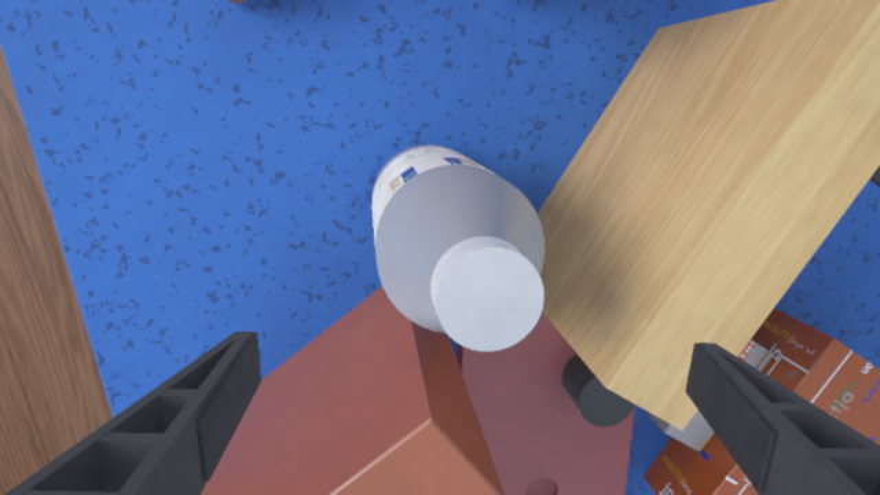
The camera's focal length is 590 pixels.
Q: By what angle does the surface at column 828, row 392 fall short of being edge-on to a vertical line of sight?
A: 90 degrees.
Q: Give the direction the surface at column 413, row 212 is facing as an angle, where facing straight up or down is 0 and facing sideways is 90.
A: 62 degrees.
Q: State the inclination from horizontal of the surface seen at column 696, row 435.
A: 0 degrees.
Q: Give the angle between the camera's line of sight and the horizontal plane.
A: 74 degrees.
